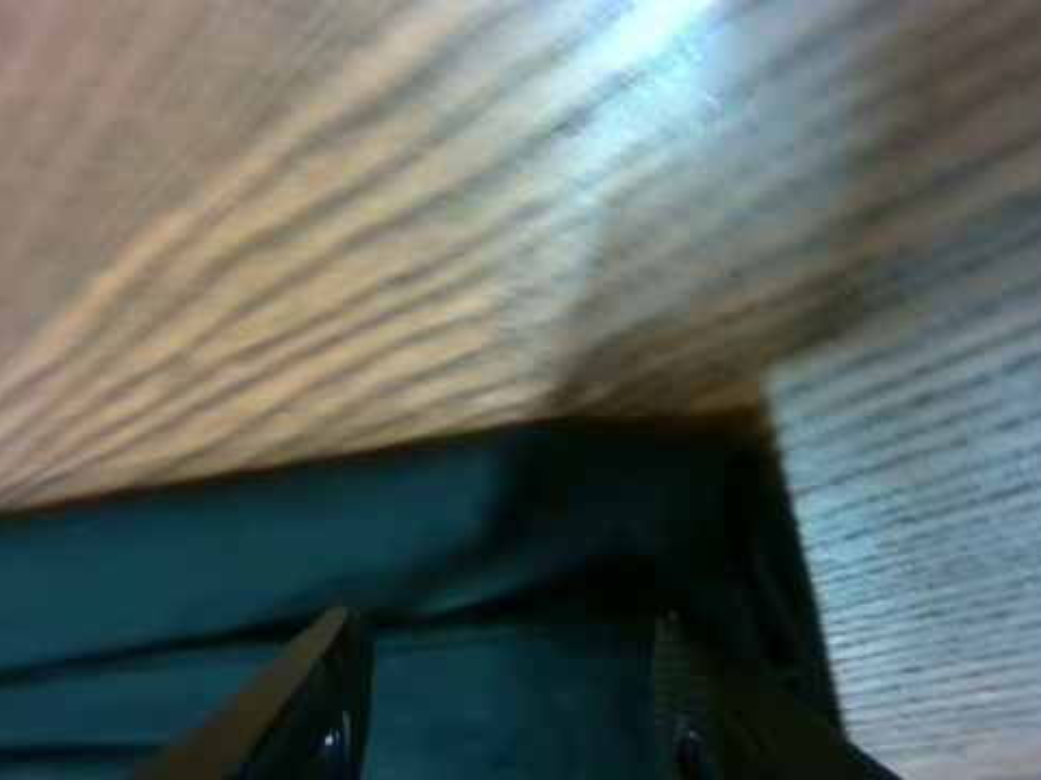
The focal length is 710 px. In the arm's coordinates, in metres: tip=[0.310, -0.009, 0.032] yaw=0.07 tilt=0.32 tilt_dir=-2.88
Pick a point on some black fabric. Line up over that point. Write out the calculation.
Black fabric: pixel (42, 638)
Going straight down, the gripper lands at: (581, 477)
Gap right in the picture ~ -0.174 m
Gap up in the picture ~ -0.104 m
Picture right, in the arm's axes = (cos(yaw), sin(yaw)) = (cos(0.07), sin(0.07)) = (0.998, 0.070)
Picture up, in the arm's axes = (-sin(yaw), cos(yaw)) = (-0.070, 0.998)
Move = gap right * picture right + gap up * picture up = -0.174 * (0.998, 0.070) + (-0.104) * (-0.070, 0.998) = (-0.166, -0.116) m
Goal = tip + move = (0.310, -0.009) + (-0.166, -0.116) = (0.144, -0.125) m
Length of the move = sqrt((-0.166)**2 + (-0.116)**2) = 0.203 m
Lined up already (within 0.02 m)? 0.203 >= 0.02, so no
